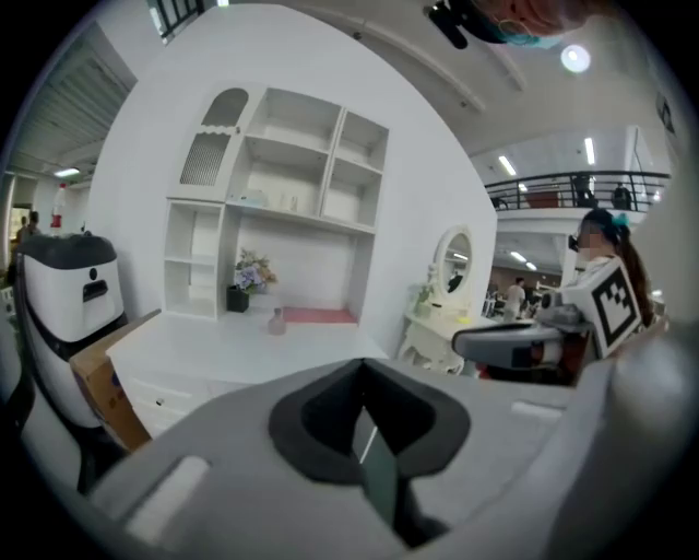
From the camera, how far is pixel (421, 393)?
0.061 m.
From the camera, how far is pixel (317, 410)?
0.062 m.
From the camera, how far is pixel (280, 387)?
0.066 m.
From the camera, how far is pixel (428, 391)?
0.063 m.
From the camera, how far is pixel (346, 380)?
0.084 m.
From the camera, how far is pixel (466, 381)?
0.063 m.
